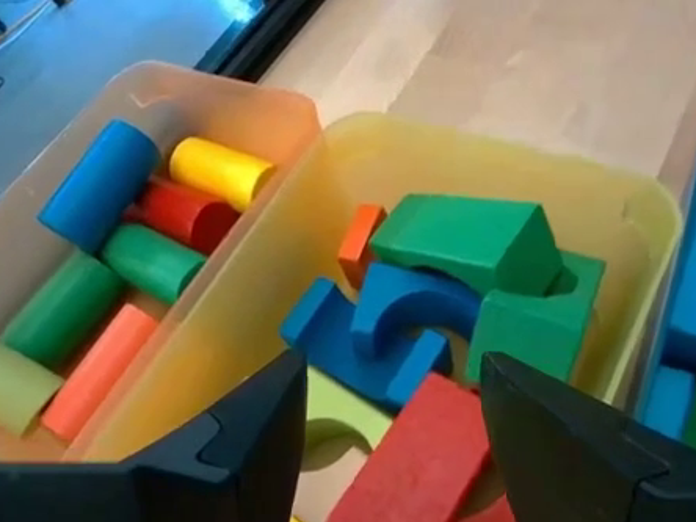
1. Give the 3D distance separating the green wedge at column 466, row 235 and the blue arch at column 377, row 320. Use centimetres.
4.3 cm.
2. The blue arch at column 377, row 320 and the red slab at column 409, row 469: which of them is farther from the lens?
The blue arch.
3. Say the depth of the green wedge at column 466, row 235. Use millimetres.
172 mm.
